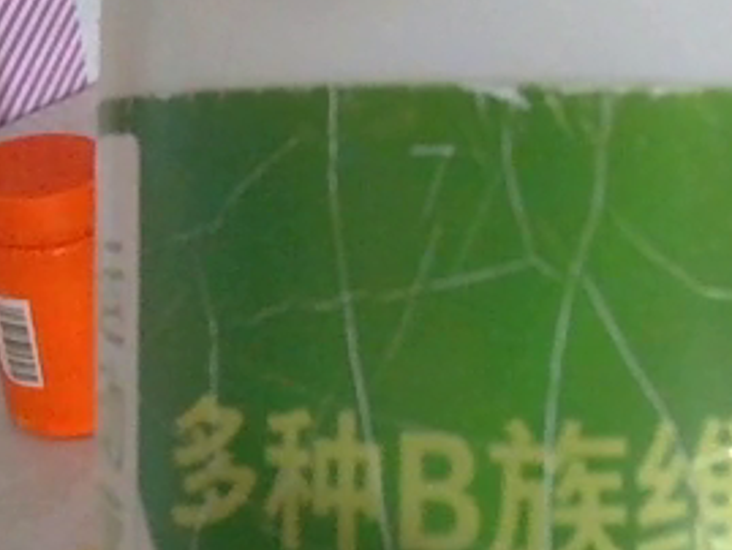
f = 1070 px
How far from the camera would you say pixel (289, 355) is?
5.4 cm
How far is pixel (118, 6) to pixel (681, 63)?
3.3 cm
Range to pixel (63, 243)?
39.2 cm
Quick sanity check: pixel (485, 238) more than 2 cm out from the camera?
yes
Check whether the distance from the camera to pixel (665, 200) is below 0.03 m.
no
